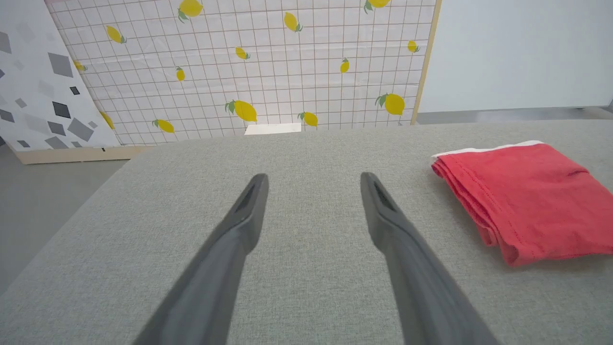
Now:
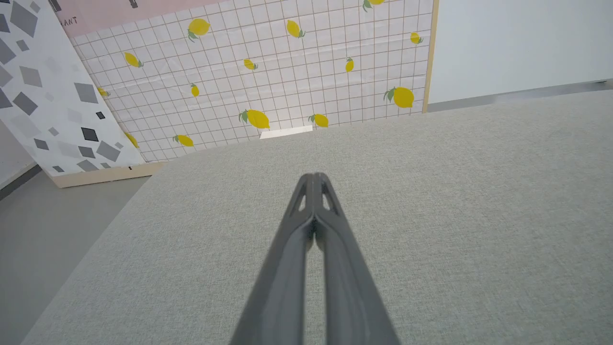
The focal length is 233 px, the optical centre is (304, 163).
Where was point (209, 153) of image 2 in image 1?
[190, 145]
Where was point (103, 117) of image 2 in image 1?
[78, 92]
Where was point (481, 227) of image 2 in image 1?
[471, 255]
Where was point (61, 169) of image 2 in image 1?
[27, 145]
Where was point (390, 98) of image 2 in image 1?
[381, 104]
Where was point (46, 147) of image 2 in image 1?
[11, 119]
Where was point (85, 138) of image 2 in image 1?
[56, 113]
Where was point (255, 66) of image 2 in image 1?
[248, 56]
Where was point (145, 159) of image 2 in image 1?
[120, 141]
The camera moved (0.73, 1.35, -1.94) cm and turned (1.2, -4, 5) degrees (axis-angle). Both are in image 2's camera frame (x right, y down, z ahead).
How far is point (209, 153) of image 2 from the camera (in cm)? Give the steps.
Same point in image 1: (190, 145)
Lens distortion: small
Without the rotation = (190, 145) rotated by (-1.2, 4, -5) degrees = (209, 159)
Disparity in y = 159 - 153 = 6 px, too small to triangulate
Estimated depth ≈ 45.9 cm
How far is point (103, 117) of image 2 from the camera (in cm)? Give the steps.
Same point in image 1: (78, 92)
Lens distortion: too large to triangulate
Estimated depth ≈ 94.9 cm
